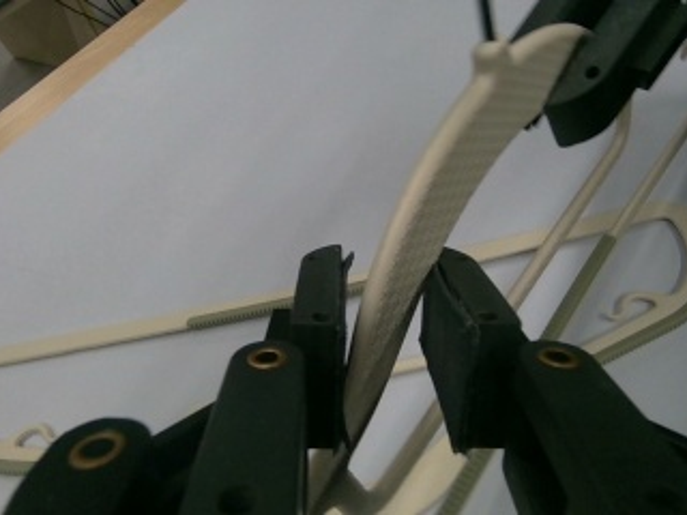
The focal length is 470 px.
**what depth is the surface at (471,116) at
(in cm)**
9.3

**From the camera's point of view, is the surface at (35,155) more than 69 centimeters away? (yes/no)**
No

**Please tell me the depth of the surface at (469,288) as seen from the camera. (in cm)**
8.5

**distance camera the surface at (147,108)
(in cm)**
38.7

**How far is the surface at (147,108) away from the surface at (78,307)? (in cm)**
19.2

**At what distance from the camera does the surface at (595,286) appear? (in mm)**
243

